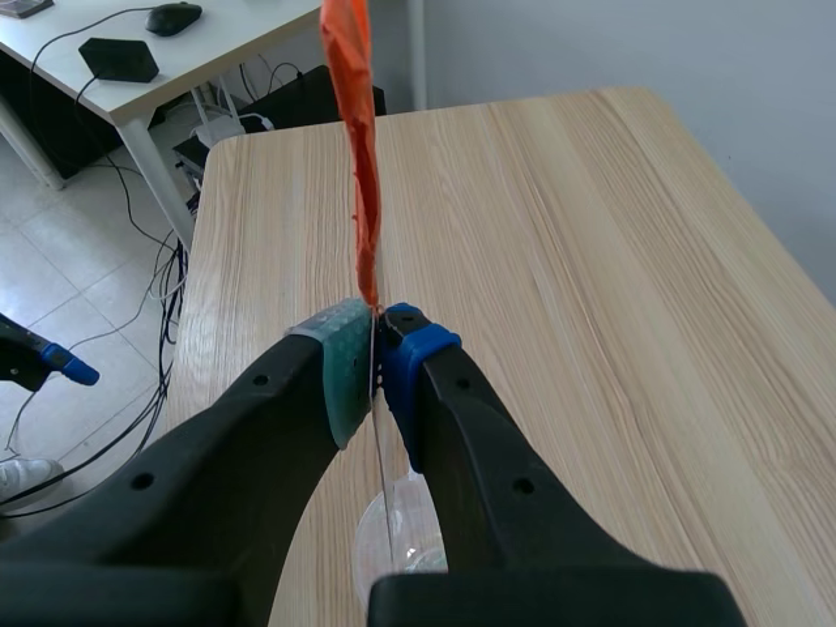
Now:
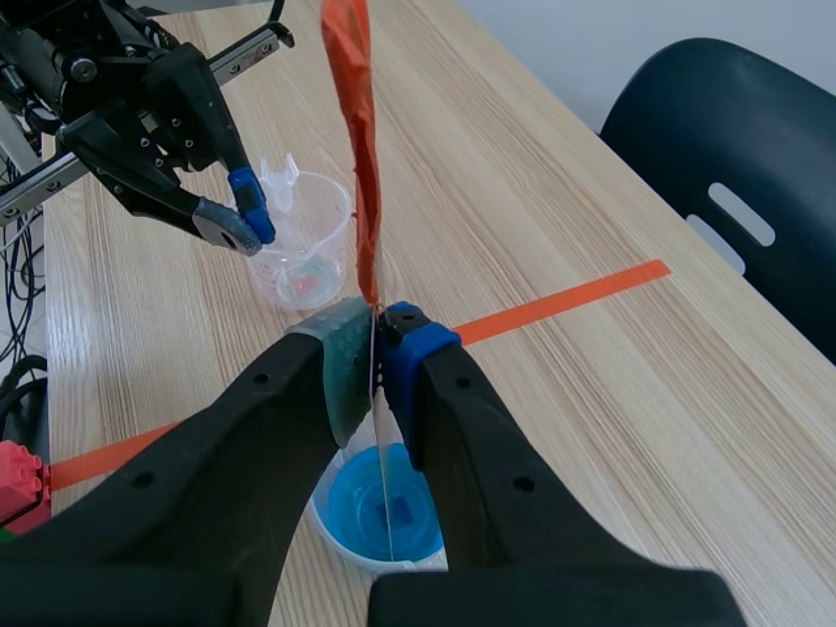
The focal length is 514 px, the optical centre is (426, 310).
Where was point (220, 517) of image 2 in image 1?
on the gripper
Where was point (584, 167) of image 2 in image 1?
out of view
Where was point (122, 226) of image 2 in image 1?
hidden
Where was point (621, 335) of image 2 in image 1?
out of view
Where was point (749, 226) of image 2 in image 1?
out of view
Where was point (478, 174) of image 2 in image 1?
[695, 421]
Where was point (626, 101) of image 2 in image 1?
out of view
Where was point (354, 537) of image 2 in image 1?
out of view
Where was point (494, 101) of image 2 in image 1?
[722, 289]
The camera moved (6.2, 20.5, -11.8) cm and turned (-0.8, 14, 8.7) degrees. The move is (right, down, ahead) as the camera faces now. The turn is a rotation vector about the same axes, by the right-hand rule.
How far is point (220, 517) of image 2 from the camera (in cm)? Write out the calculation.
Same point in image 1: it moves with the camera, so can't triangulate
Estimated depth ≈ 7.0 cm
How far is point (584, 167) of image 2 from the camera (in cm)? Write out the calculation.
Same point in image 1: out of view, so can't triangulate
Estimated depth ≈ 57.3 cm
